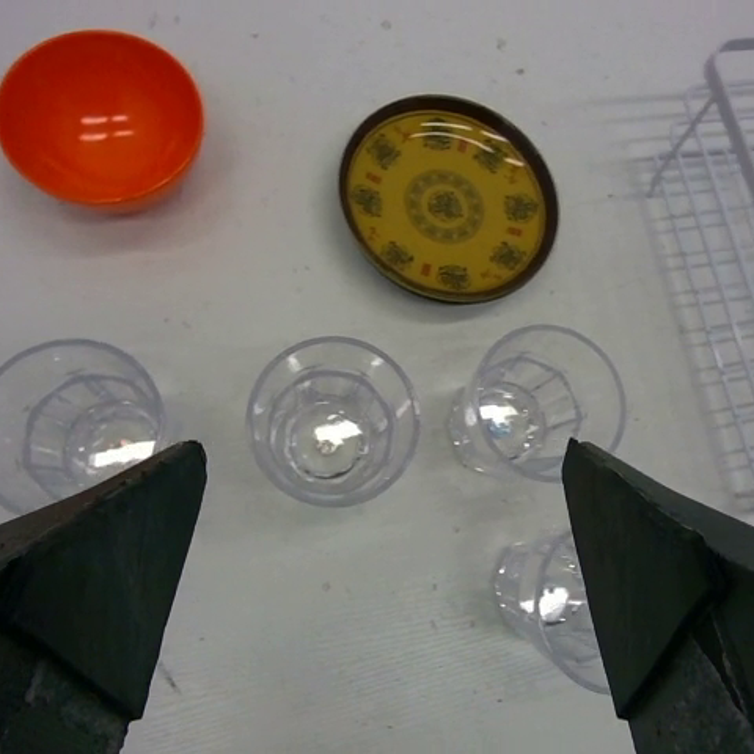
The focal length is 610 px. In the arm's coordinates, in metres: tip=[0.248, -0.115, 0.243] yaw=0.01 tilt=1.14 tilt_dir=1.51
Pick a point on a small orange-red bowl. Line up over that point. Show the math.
Small orange-red bowl: at (96, 109)
Spot straight below the gripper: (334, 531)
Offset right in the image ~ -0.157 m
Offset up in the image ~ 0.245 m
Image right, in the arm's axes = (cos(yaw), sin(yaw)) = (cos(0.01), sin(0.01)) = (1.000, 0.010)
Image up, in the arm's axes = (-sin(yaw), cos(yaw)) = (-0.010, 1.000)
Move = offset right * image right + offset up * image up = -0.157 * (1.000, 0.010) + 0.245 * (-0.010, 1.000) = (-0.159, 0.243) m
Target = tip + move = (0.248, -0.115) + (-0.159, 0.243) = (0.089, 0.128) m
Distance to move = sqrt((-0.159)**2 + 0.243**2) = 0.290 m
Lined up already (within 0.02 m)? 0.290 >= 0.02, so no
